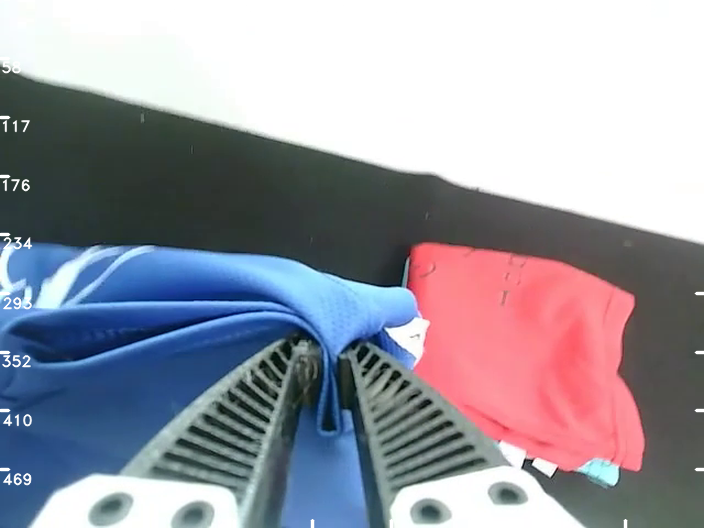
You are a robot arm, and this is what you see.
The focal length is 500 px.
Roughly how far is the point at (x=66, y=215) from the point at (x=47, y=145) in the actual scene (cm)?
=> 8.2 centimeters
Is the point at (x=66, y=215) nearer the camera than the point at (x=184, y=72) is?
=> yep
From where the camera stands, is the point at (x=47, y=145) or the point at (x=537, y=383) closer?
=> the point at (x=537, y=383)
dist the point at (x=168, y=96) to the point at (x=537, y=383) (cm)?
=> 41.9 centimeters
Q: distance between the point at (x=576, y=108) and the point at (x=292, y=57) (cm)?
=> 25.3 centimeters
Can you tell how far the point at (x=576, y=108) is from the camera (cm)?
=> 43.6 centimeters
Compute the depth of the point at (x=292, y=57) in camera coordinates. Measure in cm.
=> 44.6 centimeters
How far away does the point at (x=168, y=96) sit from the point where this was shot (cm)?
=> 49.5 centimeters
